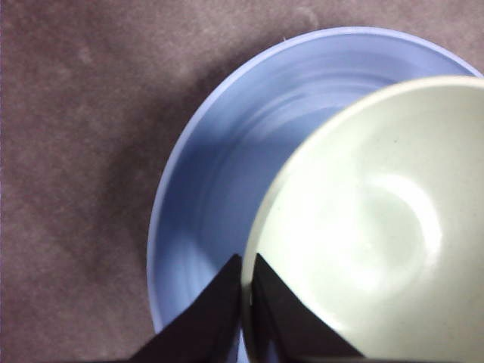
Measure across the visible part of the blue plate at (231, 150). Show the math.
Physical size ≈ 14.5 cm
Edges: (148, 239), (407, 34)
Apparent size = √((407 − 148)² + (239 − 34)²) = 330 px
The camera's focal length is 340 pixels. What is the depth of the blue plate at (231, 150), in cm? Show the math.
Depth = focal length × physical size / apparent size = 340 × 14.5 / 330 = 14.9 cm
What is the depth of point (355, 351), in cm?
6.9
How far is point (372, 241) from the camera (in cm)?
16.7
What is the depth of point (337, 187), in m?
0.159
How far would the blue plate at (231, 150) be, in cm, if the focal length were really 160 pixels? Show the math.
Depth = focal length × physical size / apparent size = 160 × 14.5 / 330 = 7.0 cm
